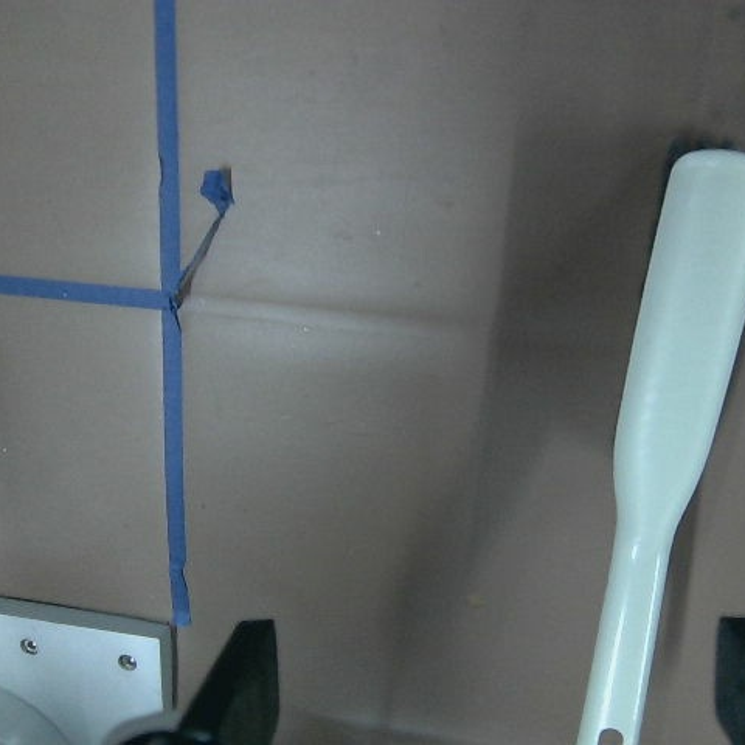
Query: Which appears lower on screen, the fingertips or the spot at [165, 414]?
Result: the fingertips
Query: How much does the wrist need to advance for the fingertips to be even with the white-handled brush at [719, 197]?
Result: 11.2 cm
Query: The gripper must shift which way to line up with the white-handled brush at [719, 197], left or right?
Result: right
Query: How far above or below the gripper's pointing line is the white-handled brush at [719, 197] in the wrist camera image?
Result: 10.9 cm up
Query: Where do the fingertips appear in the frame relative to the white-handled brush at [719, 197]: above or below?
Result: below
